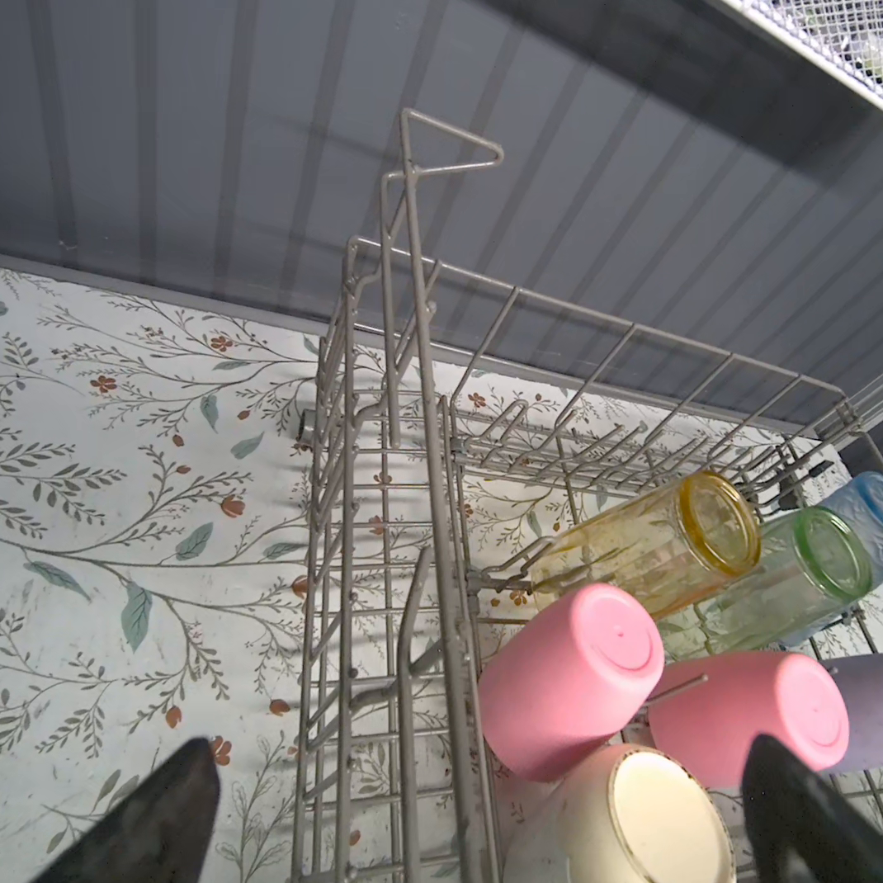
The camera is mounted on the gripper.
On a round trip from its current spot to the pink cup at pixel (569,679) and back, does the gripper's return leg head left in the camera view?
yes
Counting pixel rows from the top of the image, which of the cream mug or the pink cup has the higher row index?
the cream mug
Is the cream mug neither right of the centre nor in the exact middle of the photo?
no
